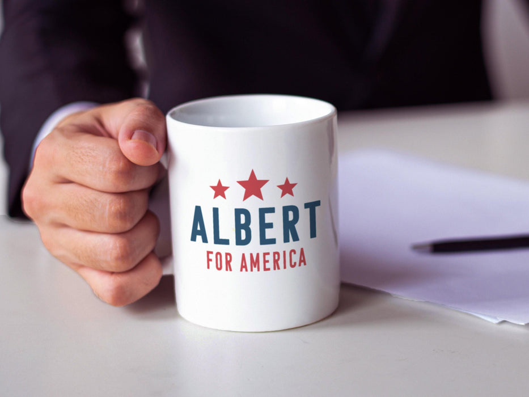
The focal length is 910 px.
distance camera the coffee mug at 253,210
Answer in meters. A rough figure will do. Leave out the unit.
0.43

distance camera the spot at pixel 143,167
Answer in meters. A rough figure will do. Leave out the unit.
0.46

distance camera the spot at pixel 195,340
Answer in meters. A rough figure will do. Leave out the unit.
0.44

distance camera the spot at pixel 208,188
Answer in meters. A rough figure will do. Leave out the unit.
0.43

